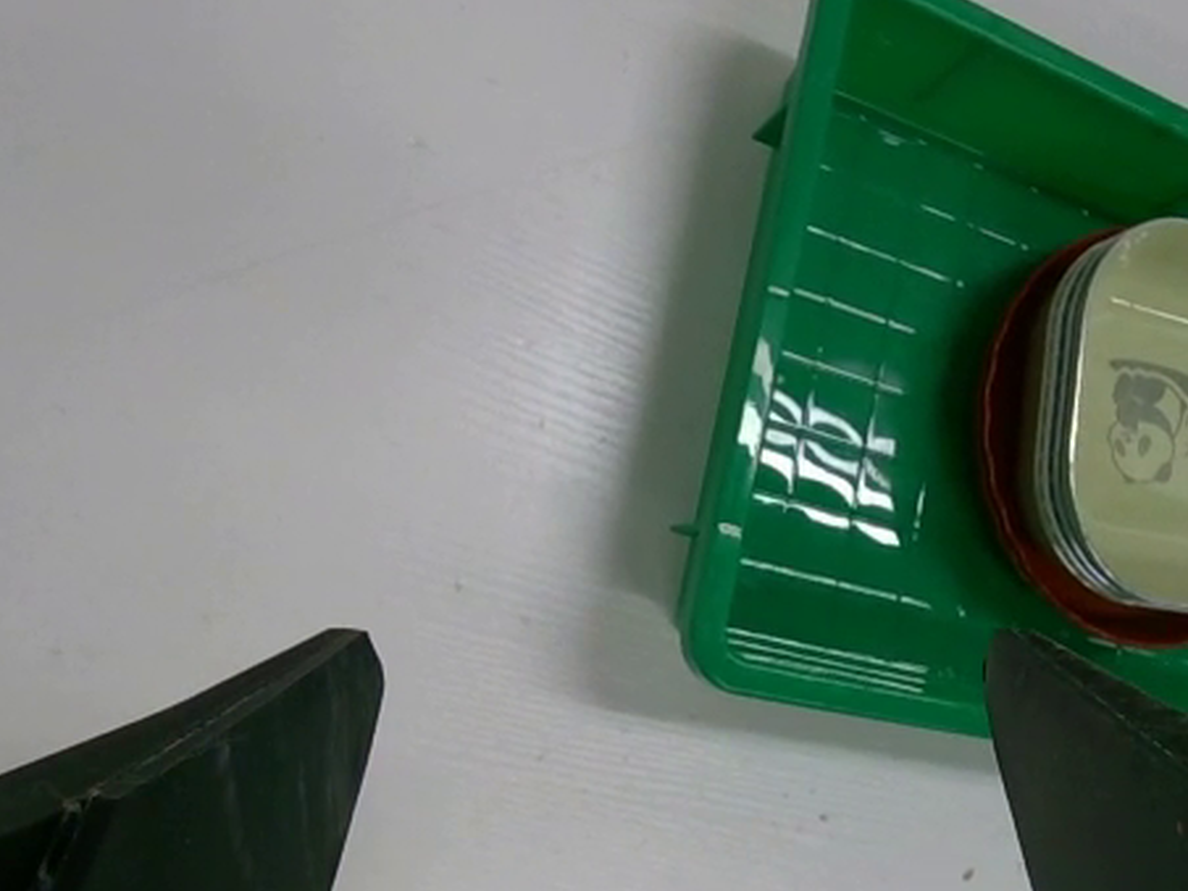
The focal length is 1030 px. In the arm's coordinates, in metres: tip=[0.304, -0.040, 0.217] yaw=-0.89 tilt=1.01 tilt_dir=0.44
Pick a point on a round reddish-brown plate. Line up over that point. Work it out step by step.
Round reddish-brown plate: pixel (1134, 626)
Spot straight below the gripper: (476, 632)
Gap right in the picture ≈ 0.251 m
Gap up in the picture ≈ 0.000 m
Picture right, in the arm's axes = (cos(yaw), sin(yaw)) = (cos(-0.89), sin(-0.89)) = (0.629, -0.777)
Picture up, in the arm's axes = (-sin(yaw), cos(yaw)) = (0.777, 0.629)
Move = gap right · picture right + gap up · picture up = 0.251 · (0.629, -0.777) + 0.000 · (0.777, 0.629) = (0.158, -0.195) m
Goal = tip + move = (0.304, -0.040) + (0.158, -0.195) = (0.462, -0.235) m
Distance to move = √(0.158² + (-0.195)²) = 0.251 m
Lined up already (within 0.02 m)? 0.251 ≥ 0.02, so no
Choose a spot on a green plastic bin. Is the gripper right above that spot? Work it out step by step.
Green plastic bin: pixel (947, 143)
Spot straight below the gripper: (476, 632)
Gap right in the picture ≈ 0.180 m
Gap up in the picture ≈ 0.192 m
Picture right, in the arm's axes = (cos(yaw), sin(yaw)) = (cos(-0.89), sin(-0.89)) = (0.629, -0.777)
Picture up, in the arm's axes = (-sin(yaw), cos(yaw)) = (0.777, 0.629)
Move = gap right · picture right + gap up · picture up = 0.180 · (0.629, -0.777) + 0.192 · (0.777, 0.629) = (0.262, -0.019) m
Goal = tip + move = (0.304, -0.040) + (0.262, -0.019) = (0.566, -0.059) m
Distance to move = √(0.262² + (-0.019)²) = 0.263 m
Lined up (within 0.02 m)? 0.263 ≥ 0.02, so no
